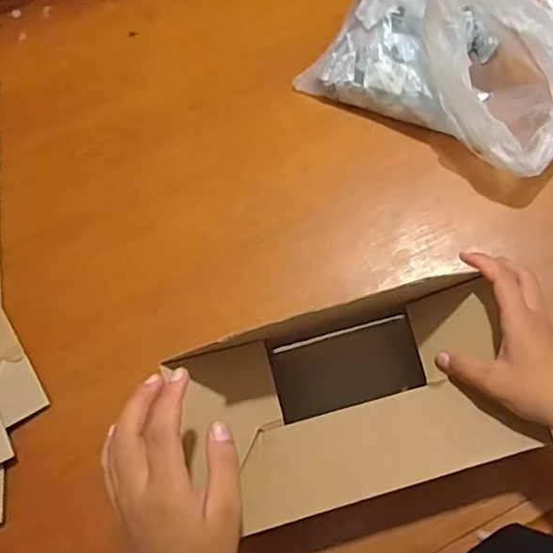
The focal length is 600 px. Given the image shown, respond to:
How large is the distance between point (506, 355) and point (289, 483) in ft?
0.62

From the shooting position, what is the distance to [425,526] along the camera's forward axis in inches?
19.87

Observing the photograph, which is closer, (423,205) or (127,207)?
(423,205)

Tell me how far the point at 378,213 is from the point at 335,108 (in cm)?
12.8

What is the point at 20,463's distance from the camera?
1.931 ft

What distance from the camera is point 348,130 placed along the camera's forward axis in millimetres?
635

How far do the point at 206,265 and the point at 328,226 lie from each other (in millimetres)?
126

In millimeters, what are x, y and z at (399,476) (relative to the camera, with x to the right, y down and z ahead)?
(98, 155, 455)

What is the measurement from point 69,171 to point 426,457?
470 mm

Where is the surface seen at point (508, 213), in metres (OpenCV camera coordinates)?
(0.238, -0.063, 0.579)

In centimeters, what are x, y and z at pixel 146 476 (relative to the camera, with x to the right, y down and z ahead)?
(-7.2, 11.9, 37.7)

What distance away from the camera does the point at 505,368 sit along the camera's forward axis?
0.42 meters

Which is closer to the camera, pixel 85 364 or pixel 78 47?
pixel 85 364

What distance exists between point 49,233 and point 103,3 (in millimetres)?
287

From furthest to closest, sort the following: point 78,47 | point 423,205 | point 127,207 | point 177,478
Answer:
point 78,47, point 127,207, point 423,205, point 177,478

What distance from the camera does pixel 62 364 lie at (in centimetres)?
61.2

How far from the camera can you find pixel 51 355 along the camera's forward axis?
617 mm

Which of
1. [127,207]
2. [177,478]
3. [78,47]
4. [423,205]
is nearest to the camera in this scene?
[177,478]

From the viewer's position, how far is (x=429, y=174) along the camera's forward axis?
0.60 metres

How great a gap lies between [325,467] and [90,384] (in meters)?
0.25

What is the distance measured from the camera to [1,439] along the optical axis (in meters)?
0.59

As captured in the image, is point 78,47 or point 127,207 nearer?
point 127,207

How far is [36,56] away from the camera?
0.73m
